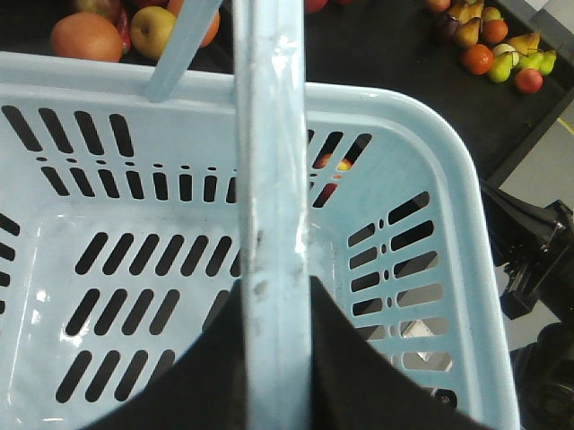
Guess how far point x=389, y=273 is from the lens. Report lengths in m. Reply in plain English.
The range from the camera to point x=389, y=273 is 0.283 m.
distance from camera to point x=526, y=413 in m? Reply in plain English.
Looking through the camera, point x=526, y=413 is about 0.396 m away.
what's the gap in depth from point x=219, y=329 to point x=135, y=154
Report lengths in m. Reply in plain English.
Along the depth axis, point x=135, y=154 lies beyond point x=219, y=329 by 0.174 m.
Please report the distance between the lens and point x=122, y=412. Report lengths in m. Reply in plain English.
The picture puts point x=122, y=412 at a depth of 0.062 m.
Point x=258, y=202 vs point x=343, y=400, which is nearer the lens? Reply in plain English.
Point x=258, y=202 and point x=343, y=400 differ in depth, and the closer of them is point x=343, y=400.
